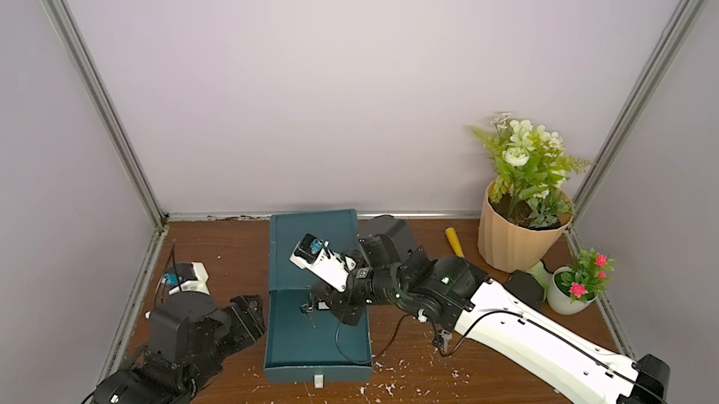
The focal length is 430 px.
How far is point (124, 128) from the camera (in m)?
1.053
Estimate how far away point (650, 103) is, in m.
0.953
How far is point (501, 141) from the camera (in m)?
0.956
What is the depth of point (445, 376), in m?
0.932
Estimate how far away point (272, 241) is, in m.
0.885
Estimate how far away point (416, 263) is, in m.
0.548
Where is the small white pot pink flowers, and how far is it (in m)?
(572, 289), 0.928 m
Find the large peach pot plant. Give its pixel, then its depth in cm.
(527, 210), 103.1 cm
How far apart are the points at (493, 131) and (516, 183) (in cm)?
12.9
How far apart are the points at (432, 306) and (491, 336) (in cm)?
7.3
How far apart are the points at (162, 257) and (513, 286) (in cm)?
92.0
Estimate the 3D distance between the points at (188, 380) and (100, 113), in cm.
76.1
